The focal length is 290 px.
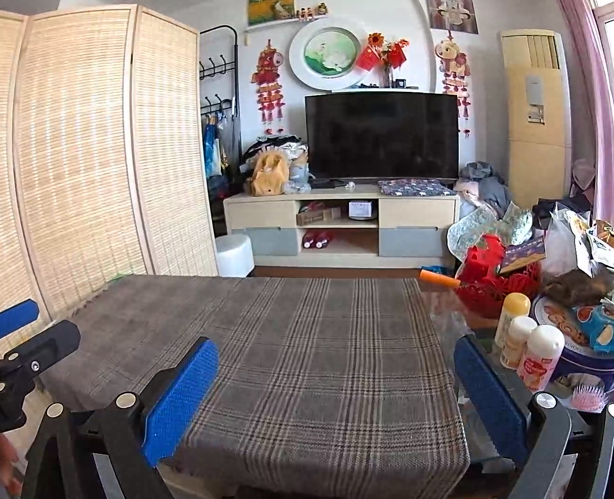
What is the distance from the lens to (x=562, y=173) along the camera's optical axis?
4.073 feet

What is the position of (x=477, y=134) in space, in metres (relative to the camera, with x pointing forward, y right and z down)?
(1.811, 1.263, -0.887)

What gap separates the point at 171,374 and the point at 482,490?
58.5 centimetres

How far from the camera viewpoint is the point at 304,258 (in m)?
1.880

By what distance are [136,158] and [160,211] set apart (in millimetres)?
252

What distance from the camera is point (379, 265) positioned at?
1773 millimetres

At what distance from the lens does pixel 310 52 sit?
1.907 metres

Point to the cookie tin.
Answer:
(591, 365)

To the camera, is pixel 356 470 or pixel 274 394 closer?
pixel 356 470

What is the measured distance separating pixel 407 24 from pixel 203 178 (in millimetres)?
1885

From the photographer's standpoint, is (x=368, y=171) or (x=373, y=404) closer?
(x=373, y=404)

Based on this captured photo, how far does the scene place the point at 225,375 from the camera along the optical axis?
452 mm

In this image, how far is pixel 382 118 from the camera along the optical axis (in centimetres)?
184.3

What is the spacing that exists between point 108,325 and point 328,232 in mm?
1624

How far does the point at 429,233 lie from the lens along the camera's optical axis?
1.636 meters

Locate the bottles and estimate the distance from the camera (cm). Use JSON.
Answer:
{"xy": [531, 341], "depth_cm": 31.0}

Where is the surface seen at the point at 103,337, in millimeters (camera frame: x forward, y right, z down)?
(555, -493, 204)

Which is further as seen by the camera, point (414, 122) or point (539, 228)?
point (414, 122)

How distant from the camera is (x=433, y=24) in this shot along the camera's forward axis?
159.5cm
